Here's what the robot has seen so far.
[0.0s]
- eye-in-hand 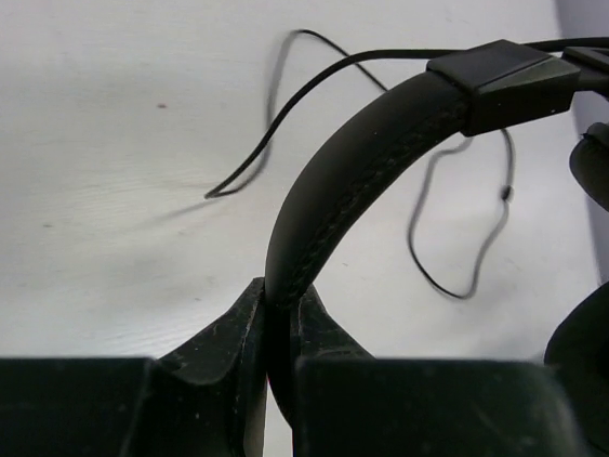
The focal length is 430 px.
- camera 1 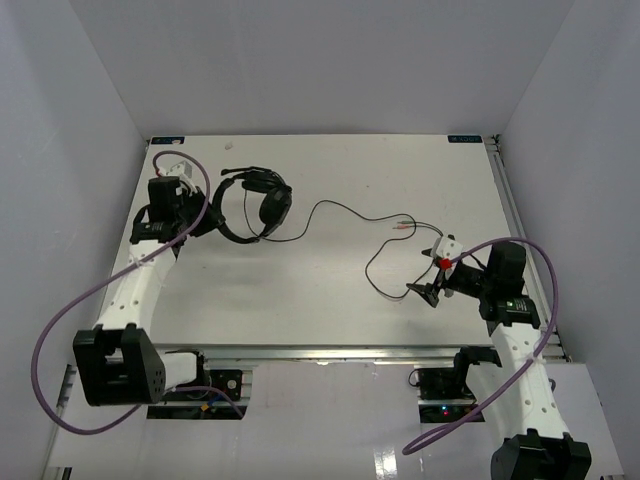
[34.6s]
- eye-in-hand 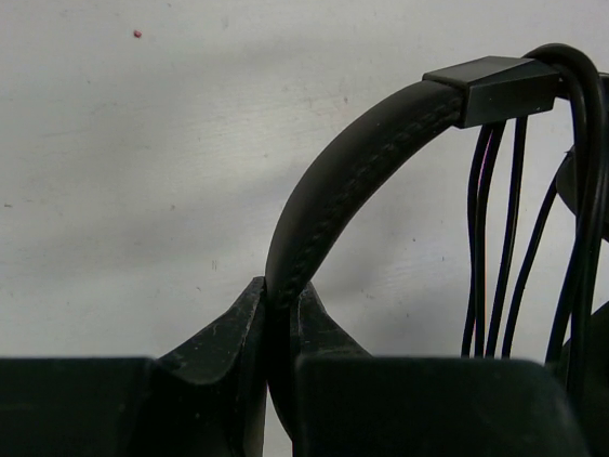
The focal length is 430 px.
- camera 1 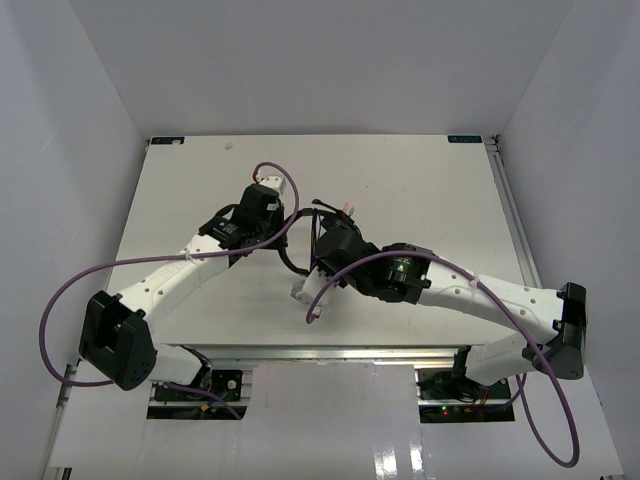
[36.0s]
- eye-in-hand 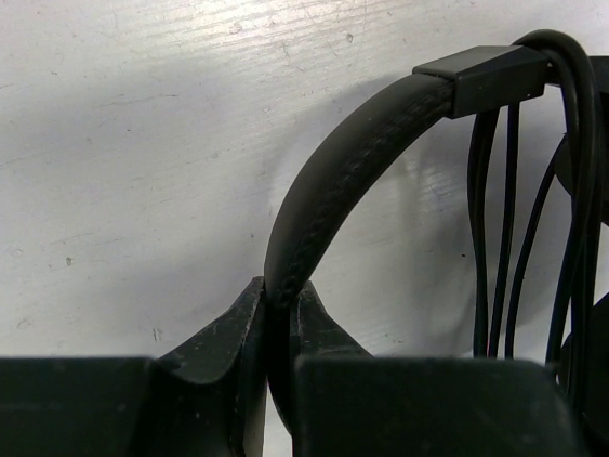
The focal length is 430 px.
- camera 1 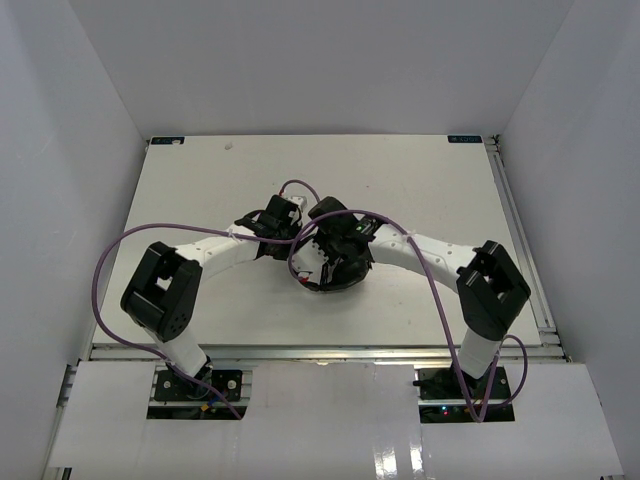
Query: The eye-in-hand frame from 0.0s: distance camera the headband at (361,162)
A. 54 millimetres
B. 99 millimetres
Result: B
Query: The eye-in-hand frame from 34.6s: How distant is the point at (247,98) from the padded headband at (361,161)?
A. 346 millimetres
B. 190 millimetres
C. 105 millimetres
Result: B
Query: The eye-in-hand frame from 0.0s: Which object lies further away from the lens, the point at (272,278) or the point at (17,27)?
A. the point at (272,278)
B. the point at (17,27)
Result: B
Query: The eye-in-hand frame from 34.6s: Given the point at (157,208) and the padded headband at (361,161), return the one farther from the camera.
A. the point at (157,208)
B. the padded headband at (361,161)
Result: A
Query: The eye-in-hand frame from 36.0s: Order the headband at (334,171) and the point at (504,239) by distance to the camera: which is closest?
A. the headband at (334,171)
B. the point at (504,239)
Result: A
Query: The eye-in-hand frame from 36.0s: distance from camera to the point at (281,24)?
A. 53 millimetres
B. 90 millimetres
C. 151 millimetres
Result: C
